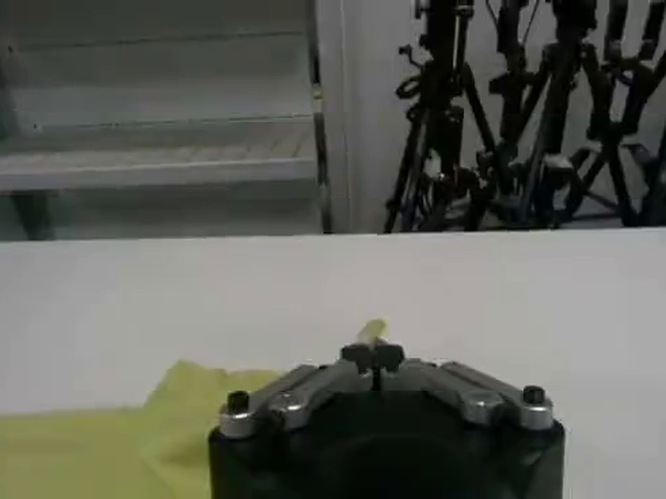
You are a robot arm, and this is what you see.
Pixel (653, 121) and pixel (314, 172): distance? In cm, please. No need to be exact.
93 cm
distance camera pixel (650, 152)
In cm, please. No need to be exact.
115 cm
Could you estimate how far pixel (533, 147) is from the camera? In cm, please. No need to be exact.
97 cm
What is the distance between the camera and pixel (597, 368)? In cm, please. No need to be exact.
27 cm
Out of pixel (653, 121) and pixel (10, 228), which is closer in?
pixel (653, 121)
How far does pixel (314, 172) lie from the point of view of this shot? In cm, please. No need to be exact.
88 cm
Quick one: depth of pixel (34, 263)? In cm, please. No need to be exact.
45 cm
